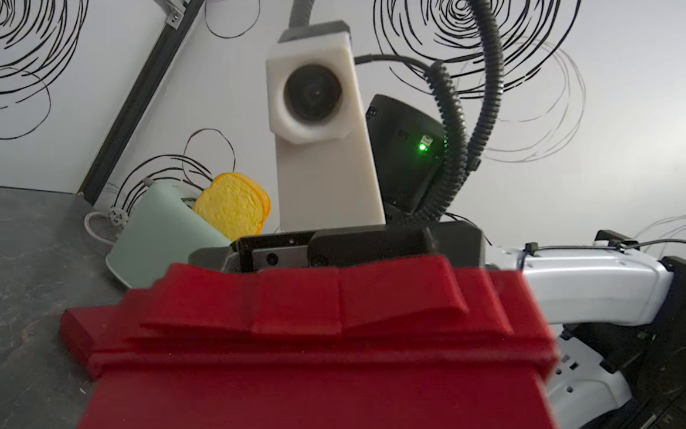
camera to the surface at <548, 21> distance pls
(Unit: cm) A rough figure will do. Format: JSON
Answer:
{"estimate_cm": 69}
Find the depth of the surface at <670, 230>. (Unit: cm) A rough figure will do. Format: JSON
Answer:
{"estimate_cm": 67}
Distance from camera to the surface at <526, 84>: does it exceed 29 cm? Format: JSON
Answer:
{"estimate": true}
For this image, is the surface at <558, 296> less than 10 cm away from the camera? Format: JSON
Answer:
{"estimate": false}
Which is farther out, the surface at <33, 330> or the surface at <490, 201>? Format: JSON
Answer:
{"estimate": "surface at <490, 201>"}
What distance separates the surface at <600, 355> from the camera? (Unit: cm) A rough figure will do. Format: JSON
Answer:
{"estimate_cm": 40}
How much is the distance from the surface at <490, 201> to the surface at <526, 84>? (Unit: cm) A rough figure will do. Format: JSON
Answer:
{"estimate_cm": 18}
